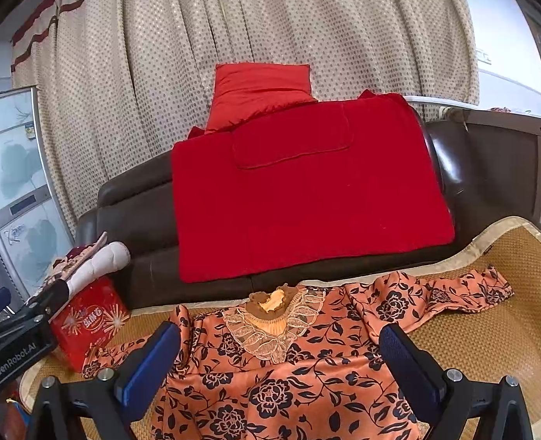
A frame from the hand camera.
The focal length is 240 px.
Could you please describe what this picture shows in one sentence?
A gripper's dark jaws with blue pads reach toward a patterned garment spread on a woven mat, with dark leather-like upholstery, red fabric and curtains behind it.
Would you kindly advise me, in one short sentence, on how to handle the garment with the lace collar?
Grip it gently by the plain fabric and avoid pulling on the lace.
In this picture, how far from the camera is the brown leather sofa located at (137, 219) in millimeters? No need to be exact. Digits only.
802
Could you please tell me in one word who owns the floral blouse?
Unknown.
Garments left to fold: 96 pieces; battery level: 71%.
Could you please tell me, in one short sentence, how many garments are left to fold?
There are 96 pieces left to fold.
